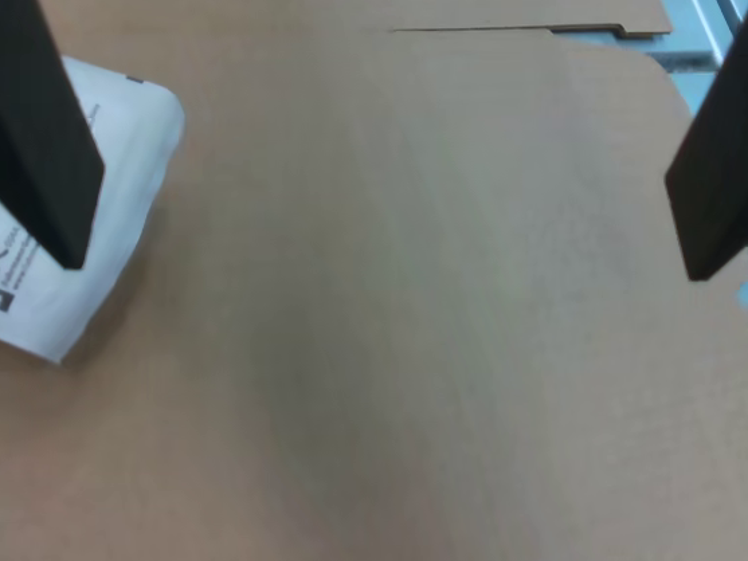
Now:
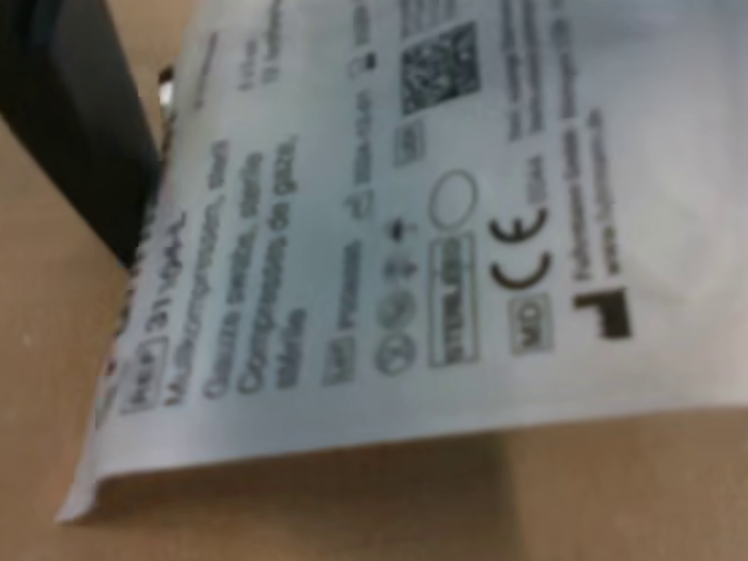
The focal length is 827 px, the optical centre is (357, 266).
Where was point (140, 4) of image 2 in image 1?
out of view
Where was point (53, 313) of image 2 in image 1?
out of view
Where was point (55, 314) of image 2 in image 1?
out of view
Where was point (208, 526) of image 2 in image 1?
out of view
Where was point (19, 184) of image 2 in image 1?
out of view
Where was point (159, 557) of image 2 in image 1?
out of view
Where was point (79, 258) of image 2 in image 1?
out of view
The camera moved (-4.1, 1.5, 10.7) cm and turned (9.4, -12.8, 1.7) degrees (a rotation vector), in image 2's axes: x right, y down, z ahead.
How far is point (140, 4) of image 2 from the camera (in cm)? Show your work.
Same point in image 1: out of view, so can't triangulate
Depth by eye ≈ 13.7 cm
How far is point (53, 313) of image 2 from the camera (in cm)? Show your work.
Same point in image 1: out of view, so can't triangulate
Depth by eye ≈ 10.6 cm
